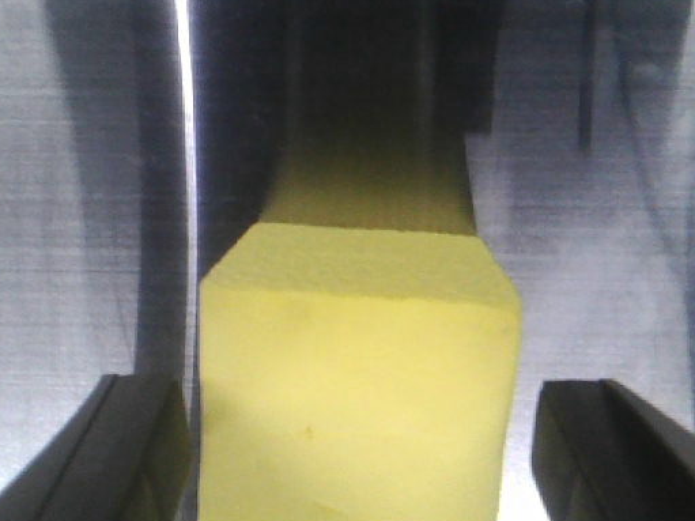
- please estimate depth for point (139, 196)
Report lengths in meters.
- about 0.165 meters
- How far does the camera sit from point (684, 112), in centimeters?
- about 15.3 centimeters
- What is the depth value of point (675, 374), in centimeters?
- about 17.2 centimeters
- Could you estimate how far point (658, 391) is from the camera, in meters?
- about 0.172 meters
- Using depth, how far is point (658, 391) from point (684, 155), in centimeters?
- about 6.0 centimeters
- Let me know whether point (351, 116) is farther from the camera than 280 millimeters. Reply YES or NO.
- NO
